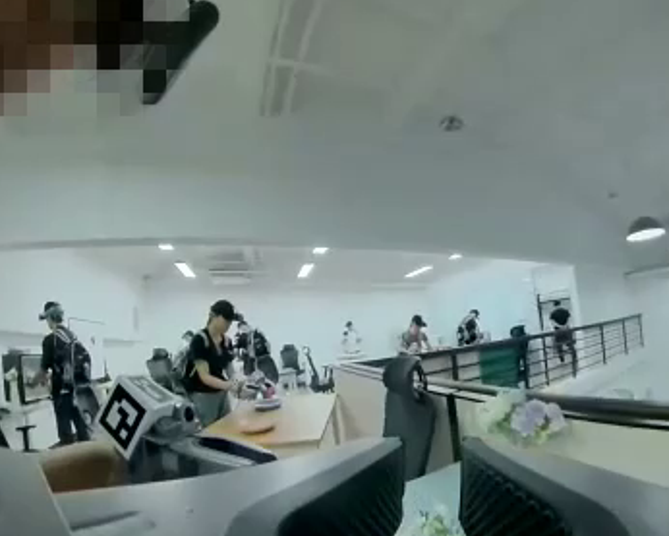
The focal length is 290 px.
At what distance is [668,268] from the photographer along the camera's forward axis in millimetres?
3401

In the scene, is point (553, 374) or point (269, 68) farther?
point (553, 374)

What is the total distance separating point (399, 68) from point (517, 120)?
54.08 inches

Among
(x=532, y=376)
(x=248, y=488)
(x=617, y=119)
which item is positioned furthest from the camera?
(x=532, y=376)

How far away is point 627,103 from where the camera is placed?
5.768ft

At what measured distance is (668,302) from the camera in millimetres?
3367

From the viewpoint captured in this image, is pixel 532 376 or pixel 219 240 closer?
pixel 219 240

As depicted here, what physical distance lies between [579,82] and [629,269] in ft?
16.698

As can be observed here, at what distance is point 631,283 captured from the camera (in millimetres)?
4287

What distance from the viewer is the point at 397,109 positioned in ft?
8.915

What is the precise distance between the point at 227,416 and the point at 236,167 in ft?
6.703

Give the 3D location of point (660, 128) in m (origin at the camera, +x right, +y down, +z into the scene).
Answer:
(3.445, -1.772, 1.776)

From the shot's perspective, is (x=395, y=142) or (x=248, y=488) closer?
(x=248, y=488)

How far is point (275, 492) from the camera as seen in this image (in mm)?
64

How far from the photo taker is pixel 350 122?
3.039m

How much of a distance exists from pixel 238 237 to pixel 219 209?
289 millimetres

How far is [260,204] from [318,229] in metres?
0.560

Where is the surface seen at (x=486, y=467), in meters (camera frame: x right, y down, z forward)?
(0.042, 0.062, 0.068)

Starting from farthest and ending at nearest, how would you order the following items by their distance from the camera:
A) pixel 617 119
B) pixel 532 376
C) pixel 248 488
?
pixel 532 376, pixel 617 119, pixel 248 488

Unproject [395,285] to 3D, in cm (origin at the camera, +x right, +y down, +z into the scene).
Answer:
(118.9, 33.8, 571.4)

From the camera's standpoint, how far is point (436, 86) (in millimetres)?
2402

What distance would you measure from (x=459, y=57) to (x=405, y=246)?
188.2 centimetres

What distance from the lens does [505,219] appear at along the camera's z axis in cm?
332.9
